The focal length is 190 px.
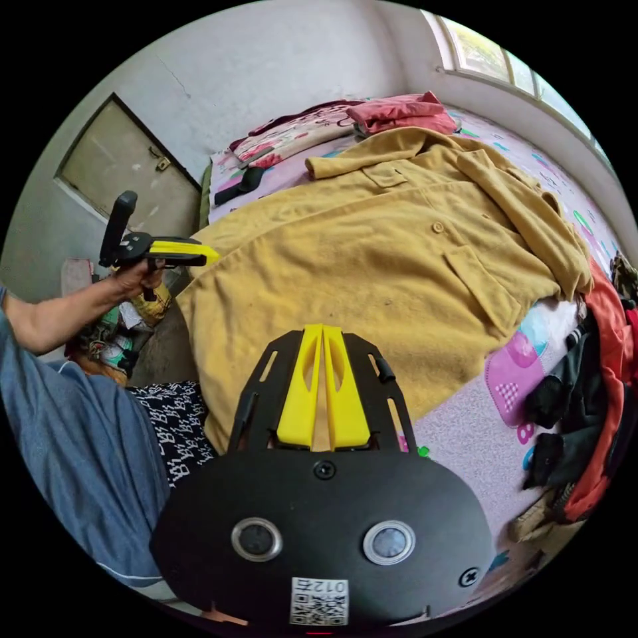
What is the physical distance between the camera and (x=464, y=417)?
0.20m

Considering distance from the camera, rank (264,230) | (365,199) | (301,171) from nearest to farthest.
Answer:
1. (365,199)
2. (264,230)
3. (301,171)

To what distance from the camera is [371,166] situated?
0.41 meters

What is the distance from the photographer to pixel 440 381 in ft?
0.69

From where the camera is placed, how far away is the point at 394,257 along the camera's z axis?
28.3cm

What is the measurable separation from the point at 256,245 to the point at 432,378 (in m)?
0.40

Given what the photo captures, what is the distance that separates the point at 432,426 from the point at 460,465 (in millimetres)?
87

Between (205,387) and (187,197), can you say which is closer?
(205,387)

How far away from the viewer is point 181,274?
1990mm

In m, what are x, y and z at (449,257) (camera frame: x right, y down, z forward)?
(0.222, -0.111, 0.258)

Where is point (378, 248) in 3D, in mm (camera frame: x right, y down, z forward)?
(103, -128, 294)

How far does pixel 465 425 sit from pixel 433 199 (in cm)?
43.2

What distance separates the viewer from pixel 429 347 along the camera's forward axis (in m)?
0.22

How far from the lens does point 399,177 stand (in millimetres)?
345

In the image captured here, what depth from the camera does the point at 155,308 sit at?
1.66m

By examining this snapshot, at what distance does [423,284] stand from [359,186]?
1.053 ft

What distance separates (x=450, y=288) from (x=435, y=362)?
11.7 centimetres

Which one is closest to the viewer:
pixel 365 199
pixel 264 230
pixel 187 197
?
pixel 365 199

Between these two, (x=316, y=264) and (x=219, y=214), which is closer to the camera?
(x=316, y=264)

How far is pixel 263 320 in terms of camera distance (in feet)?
1.07

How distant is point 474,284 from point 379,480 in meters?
0.31

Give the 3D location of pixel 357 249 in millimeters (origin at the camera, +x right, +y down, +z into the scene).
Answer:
(68, -128, 306)
